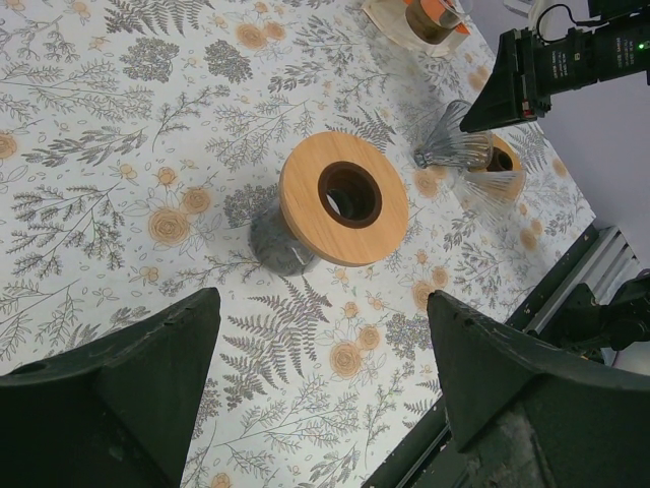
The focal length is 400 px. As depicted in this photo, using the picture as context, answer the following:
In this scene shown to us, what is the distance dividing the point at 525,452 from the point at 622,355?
2.606 feet

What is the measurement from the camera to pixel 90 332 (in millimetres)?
343

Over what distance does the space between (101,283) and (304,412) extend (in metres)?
0.234

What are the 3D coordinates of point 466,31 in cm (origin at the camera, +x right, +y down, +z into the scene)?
(23.5, -36.3, 65.7)

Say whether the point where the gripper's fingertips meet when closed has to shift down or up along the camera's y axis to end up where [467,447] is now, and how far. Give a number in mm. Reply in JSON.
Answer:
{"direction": "down", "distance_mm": 35}

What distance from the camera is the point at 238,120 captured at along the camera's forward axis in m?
0.473

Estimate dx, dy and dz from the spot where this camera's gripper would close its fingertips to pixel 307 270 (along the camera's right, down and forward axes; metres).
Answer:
(-0.020, 0.007, 0.302)

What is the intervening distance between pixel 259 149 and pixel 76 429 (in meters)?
0.437

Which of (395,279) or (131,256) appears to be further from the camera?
(395,279)

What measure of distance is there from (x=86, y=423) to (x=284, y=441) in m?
0.361

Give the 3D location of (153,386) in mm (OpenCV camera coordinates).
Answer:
(-41, 33, 93)

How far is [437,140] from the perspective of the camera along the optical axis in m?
0.597

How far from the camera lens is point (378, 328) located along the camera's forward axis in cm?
47.7

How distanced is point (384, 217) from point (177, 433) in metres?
0.264

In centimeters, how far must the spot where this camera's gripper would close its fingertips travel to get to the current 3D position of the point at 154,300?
27.8

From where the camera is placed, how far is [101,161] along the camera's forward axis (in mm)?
389

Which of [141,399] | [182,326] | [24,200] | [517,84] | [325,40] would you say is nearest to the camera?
[141,399]

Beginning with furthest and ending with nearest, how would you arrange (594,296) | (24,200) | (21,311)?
(594,296), (24,200), (21,311)

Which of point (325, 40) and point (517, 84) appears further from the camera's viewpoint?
point (325, 40)

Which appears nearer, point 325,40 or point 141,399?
point 141,399

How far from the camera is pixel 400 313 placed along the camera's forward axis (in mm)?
499

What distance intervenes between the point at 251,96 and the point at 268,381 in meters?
0.339

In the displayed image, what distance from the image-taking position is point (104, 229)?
372mm

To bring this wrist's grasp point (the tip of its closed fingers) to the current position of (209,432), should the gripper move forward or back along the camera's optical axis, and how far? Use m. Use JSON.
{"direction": "forward", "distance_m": 0.214}

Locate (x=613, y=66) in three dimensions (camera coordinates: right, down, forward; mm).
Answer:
(299, -188, 407)

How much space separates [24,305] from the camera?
0.328 m

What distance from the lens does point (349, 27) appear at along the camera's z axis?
613 millimetres
